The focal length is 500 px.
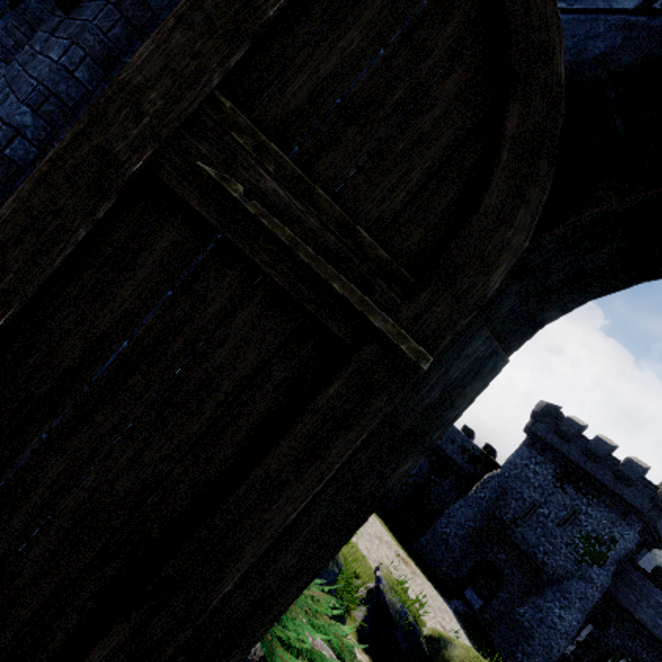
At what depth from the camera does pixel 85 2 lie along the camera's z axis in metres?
3.81

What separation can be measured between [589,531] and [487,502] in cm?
748

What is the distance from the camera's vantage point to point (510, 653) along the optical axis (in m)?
37.3

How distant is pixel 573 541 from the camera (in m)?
39.3

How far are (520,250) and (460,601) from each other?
150 feet

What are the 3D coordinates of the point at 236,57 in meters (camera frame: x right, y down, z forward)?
(-0.17, -0.49, 0.88)

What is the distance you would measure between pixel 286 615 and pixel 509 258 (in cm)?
266

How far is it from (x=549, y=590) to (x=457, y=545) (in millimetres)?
7180

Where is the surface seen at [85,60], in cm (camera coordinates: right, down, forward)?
(-175, -193, 342)

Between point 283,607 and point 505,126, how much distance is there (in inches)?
53.0

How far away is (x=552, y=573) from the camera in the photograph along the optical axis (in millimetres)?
39058

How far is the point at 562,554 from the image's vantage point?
39320 millimetres

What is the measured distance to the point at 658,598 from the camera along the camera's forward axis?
3765 centimetres

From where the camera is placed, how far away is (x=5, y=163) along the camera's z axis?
345 cm

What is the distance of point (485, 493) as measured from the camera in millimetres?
43560

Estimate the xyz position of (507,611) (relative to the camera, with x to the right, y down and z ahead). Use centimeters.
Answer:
(1317, 2102, 3942)

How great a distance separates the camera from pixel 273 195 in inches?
37.0

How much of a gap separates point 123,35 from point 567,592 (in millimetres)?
44205
